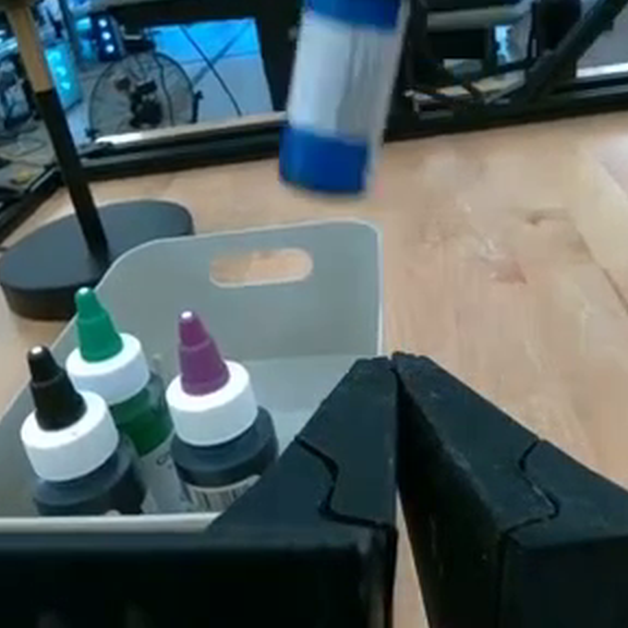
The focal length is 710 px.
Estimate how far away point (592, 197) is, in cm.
53.2
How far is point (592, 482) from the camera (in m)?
0.065
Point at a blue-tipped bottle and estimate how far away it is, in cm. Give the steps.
Pixel: (354, 3)
Endpoints: (303, 11), (402, 29)
Apparent size = sqrt((402 - 303)**2 + (29 - 11)**2) = 101 px
Actual size ~ 3.2 cm
Depth = focal length * actual size / apparent size = 710 * 3.2 / 101 = 22.5 cm
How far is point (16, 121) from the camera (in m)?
4.659
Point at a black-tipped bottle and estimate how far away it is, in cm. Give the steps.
Pixel: (79, 452)
Endpoints: (38, 346), (96, 513)
Apparent size = sqrt((96 - 38)**2 + (513 - 346)**2) = 177 px
Actual size ~ 5.5 cm
Depth = focal length * actual size / apparent size = 710 * 5.5 / 177 = 22.1 cm
